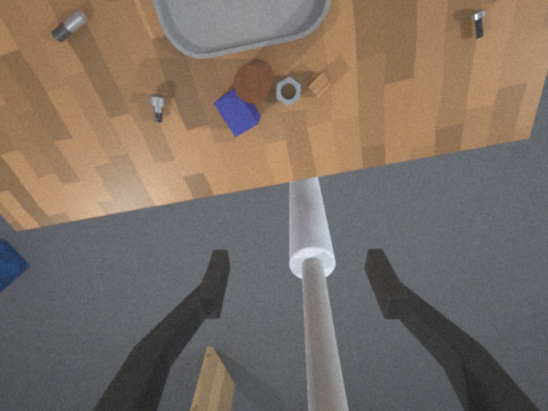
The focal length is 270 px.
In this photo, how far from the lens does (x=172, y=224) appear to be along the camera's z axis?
1.347 metres

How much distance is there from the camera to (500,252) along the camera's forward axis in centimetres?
133.9

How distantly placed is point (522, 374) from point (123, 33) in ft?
9.508

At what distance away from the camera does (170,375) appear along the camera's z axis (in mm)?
2162

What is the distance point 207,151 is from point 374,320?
65.04 inches

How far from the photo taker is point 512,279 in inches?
56.38

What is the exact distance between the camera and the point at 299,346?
1858 mm

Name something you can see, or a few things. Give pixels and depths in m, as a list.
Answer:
- cylinder [253, 81]: 0.300 m
- battery [69, 26]: 0.337 m
- cube [320, 86]: 0.351 m
- block [237, 113]: 0.352 m
- nut [284, 98]: 0.367 m
- bolt [158, 105]: 0.376 m

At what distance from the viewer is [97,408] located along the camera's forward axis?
7.9cm

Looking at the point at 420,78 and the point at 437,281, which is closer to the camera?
the point at 420,78

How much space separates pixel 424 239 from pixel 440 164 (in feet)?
1.307

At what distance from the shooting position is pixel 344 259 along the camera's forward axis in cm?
141.6

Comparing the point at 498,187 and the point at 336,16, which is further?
the point at 498,187

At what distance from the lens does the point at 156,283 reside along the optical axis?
158.8 centimetres

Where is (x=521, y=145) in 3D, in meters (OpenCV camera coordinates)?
(0.980, -0.235, 1.055)

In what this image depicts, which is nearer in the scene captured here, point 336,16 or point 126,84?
point 336,16

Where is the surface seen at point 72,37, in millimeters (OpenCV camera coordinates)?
(-269, -224, 356)

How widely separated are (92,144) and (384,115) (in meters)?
0.460
